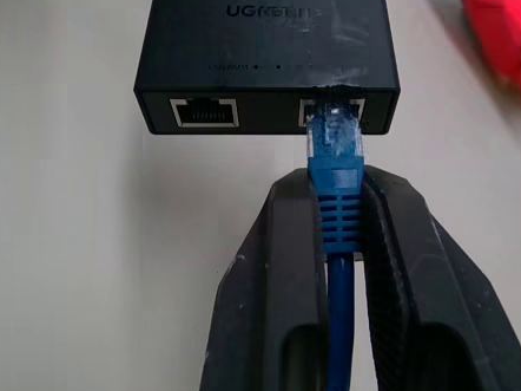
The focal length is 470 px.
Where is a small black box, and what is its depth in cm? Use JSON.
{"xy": [258, 34], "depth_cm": 10.7}
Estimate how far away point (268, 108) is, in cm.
10.5
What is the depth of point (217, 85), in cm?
10.0
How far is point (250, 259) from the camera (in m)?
0.070
